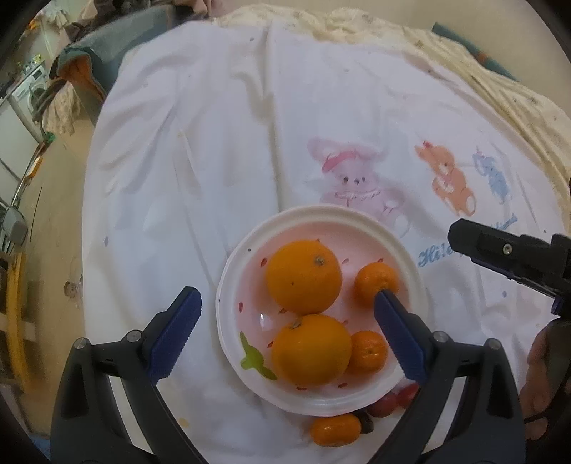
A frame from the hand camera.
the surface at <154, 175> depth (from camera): 217 millimeters
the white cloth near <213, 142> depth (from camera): 250 millimeters
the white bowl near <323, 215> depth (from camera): 216 millimeters
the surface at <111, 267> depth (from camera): 157 millimeters
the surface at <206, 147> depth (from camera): 246 millimeters
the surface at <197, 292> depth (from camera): 106 millimeters
